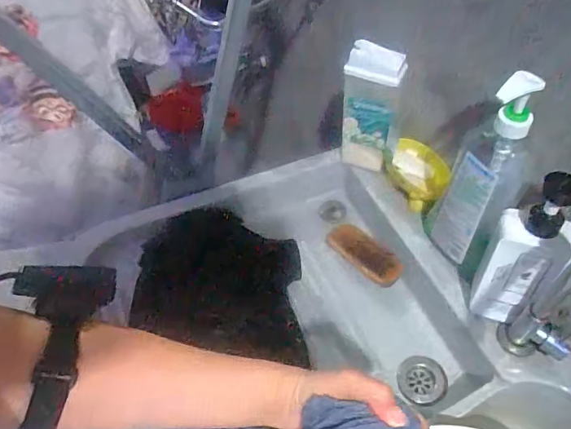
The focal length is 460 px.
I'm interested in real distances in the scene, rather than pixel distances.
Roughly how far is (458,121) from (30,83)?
641 mm

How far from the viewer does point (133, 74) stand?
0.785 metres

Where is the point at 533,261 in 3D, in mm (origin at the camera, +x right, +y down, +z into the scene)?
(275, 52, 497)

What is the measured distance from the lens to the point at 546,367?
54.3 cm

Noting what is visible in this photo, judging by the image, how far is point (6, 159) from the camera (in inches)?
31.17

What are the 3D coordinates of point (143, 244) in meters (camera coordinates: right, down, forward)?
(-0.214, 0.045, 0.719)

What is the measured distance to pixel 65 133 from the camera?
790 mm

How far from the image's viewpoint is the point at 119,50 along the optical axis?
0.749 metres

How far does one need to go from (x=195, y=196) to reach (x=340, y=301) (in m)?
0.288

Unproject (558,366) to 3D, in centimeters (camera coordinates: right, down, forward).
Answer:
(32.7, 18.2, 53.5)

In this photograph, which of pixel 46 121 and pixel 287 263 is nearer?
pixel 287 263

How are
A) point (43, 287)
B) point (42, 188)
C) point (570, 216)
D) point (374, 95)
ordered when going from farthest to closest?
point (42, 188) > point (374, 95) > point (570, 216) > point (43, 287)

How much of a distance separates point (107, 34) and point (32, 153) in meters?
0.241

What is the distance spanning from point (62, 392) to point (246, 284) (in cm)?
37.5

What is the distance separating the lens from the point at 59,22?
0.707m

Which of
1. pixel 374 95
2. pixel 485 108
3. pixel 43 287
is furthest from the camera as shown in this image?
pixel 374 95

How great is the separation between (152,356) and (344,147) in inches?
19.43

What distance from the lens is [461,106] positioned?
63.6 cm

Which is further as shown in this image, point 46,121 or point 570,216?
point 46,121

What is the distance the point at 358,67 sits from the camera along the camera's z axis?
0.646m

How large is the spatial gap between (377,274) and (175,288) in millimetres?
305

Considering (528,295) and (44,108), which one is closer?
(528,295)

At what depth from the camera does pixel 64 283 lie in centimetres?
37.5
